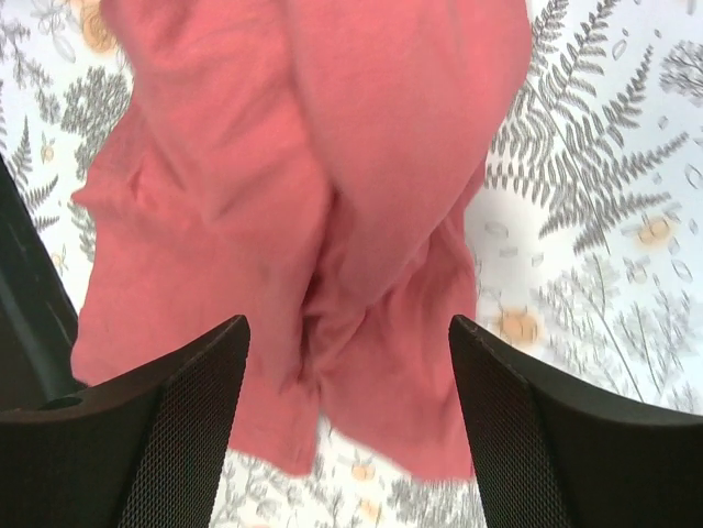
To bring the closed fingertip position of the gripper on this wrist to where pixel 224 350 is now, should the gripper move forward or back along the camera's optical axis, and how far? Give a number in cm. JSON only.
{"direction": "back", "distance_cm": 2.8}

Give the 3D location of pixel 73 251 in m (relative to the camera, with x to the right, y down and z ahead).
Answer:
(-0.195, -0.012, 0.298)

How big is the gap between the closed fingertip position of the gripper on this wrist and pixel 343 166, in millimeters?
57

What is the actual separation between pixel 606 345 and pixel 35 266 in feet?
1.233

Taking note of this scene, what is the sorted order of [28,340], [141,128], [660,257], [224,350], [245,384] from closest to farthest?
[224,350] < [660,257] < [141,128] < [245,384] < [28,340]

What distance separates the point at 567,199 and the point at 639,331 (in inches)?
3.07

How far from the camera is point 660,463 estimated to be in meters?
0.049

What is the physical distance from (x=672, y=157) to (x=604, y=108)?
0.129 ft

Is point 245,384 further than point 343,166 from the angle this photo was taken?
Yes

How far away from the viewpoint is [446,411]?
0.731 ft

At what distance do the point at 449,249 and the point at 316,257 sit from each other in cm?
6.5

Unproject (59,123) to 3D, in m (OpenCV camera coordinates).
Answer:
(-0.192, -0.095, 0.280)

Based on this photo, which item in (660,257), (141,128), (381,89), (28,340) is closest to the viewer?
(381,89)

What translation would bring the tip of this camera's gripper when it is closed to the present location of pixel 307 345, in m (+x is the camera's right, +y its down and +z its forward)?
(-0.024, 0.024, 0.092)

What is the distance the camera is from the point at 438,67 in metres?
0.159

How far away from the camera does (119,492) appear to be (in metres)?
0.068

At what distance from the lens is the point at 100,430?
6.3 centimetres

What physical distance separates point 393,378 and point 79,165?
245mm

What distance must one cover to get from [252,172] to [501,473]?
0.482 feet

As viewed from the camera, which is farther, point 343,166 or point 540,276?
point 540,276

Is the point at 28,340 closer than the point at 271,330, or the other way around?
the point at 271,330

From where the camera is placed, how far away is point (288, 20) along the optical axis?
0.155 meters

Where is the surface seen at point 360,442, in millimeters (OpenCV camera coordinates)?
(5, 91, 226)

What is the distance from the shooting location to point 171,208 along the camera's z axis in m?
0.243

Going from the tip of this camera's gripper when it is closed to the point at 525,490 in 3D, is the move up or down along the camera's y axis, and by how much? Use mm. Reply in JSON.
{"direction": "down", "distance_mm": 24}

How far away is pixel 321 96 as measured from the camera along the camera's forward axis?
0.151 meters

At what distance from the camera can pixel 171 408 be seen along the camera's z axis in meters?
0.087
